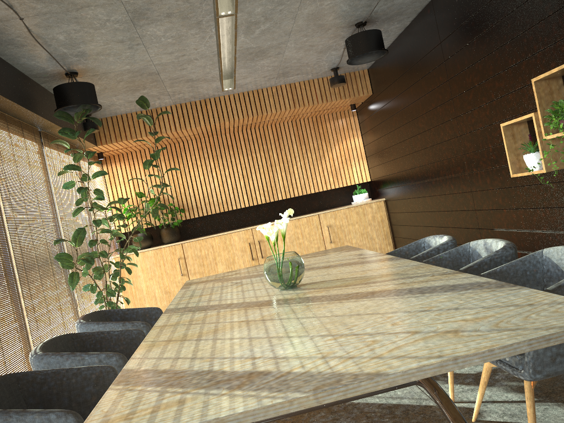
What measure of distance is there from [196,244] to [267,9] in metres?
4.60

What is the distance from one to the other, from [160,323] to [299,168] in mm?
6466

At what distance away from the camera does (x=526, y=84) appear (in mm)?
4300

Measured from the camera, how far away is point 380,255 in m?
4.10

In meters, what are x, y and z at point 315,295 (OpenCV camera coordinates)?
(0.20, 0.51, 2.96)

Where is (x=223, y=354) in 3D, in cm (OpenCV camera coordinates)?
(-25, 61, 208)

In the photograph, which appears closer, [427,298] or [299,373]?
[299,373]

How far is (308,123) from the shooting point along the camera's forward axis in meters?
9.34

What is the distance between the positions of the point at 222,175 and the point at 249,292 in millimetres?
5781

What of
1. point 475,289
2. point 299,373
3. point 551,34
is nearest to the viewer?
point 299,373

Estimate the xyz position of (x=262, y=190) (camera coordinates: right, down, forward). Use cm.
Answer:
(-36, -39, 923)

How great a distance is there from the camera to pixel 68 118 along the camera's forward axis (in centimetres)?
544

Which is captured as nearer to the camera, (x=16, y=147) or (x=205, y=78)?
(x=16, y=147)

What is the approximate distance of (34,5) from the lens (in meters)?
3.94

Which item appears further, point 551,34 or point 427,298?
point 551,34

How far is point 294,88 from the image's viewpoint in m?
8.17

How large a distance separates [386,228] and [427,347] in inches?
289

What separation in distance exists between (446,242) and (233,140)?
18.8 ft

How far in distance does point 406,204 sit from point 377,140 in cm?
138

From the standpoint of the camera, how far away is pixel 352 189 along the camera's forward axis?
961 centimetres

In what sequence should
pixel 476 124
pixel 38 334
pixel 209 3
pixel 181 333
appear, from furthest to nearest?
pixel 476 124 → pixel 38 334 → pixel 209 3 → pixel 181 333

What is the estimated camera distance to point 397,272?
3.15 m

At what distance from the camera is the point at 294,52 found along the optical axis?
6565mm
